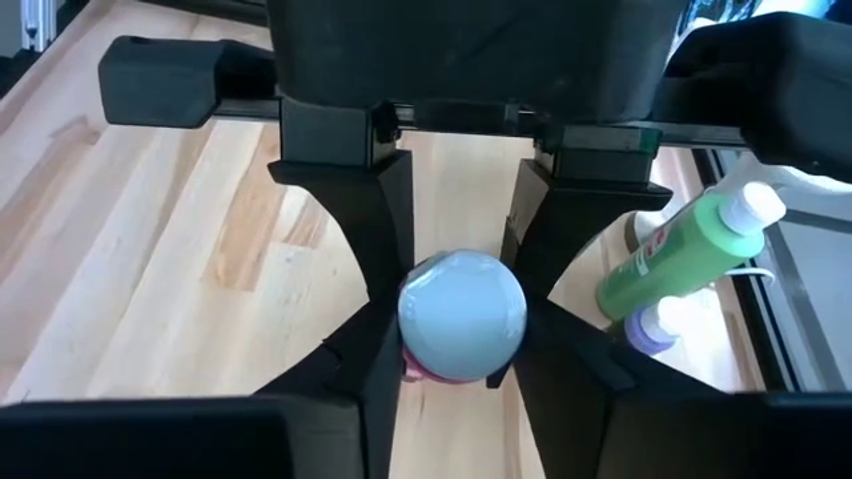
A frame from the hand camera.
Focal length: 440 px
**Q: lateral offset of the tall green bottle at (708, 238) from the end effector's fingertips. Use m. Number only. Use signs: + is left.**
-0.174

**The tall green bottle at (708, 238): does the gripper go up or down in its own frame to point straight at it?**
down

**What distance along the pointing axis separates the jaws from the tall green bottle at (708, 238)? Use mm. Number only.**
164

